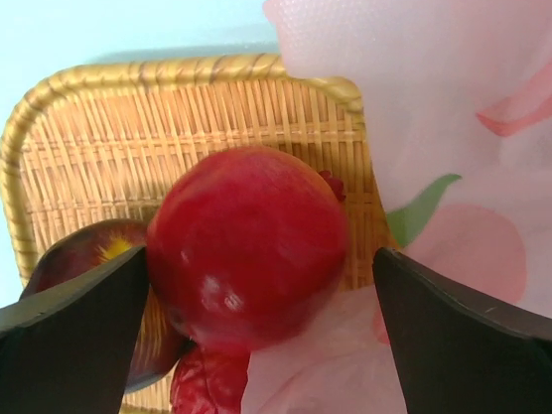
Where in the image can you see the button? I can't find the button in this picture.
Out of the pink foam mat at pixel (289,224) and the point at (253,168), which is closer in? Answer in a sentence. This photo doesn't show any pink foam mat.
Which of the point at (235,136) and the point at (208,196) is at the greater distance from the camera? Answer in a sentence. Given the point at (235,136) and the point at (208,196), the farther one from the lens is the point at (235,136).
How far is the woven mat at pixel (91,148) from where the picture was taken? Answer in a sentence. Measured from the camera, the woven mat at pixel (91,148) is 18.8 cm away.
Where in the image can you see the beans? The camera can't see the beans from here.
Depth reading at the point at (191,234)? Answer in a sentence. Measured from the camera, the point at (191,234) is 11.2 cm away.
